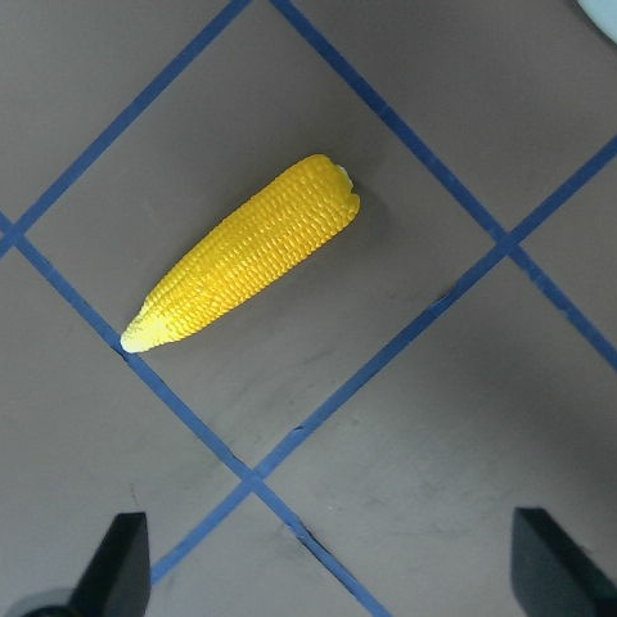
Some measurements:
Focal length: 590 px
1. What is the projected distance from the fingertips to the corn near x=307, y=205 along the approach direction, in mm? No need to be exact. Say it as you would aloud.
two hundred three millimetres
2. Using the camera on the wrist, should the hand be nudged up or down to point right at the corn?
up
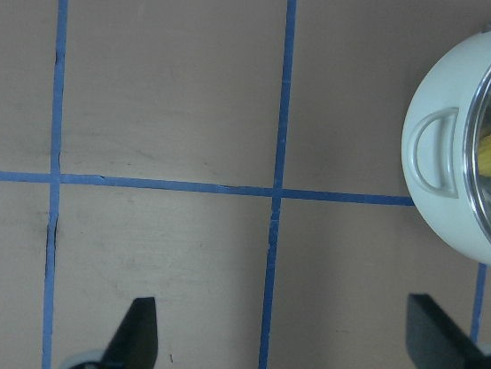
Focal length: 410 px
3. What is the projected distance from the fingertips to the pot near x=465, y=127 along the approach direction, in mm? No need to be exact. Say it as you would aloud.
one hundred sixty-one millimetres
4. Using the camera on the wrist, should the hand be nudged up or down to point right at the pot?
up
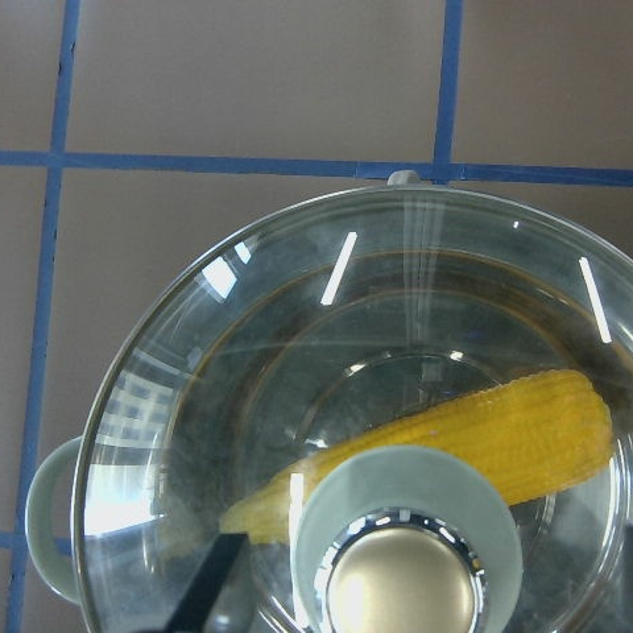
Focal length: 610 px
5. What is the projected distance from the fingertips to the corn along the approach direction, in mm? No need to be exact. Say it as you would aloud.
ninety-three millimetres
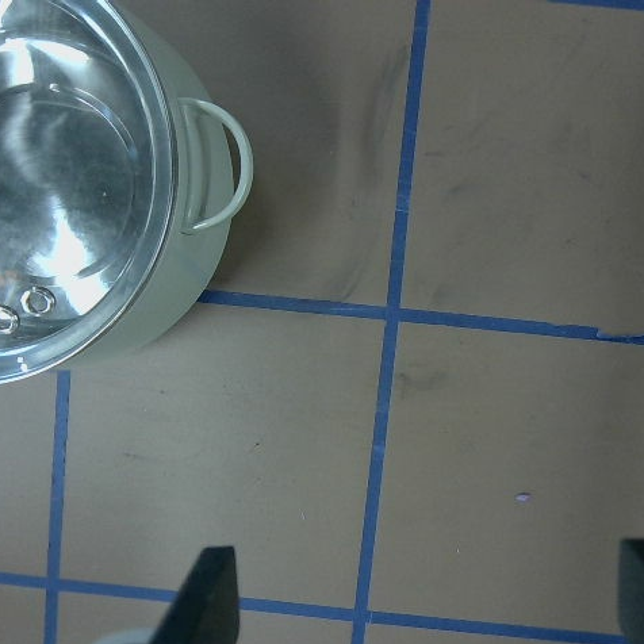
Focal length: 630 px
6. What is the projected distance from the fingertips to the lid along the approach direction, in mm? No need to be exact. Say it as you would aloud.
two hundred fifty-two millimetres
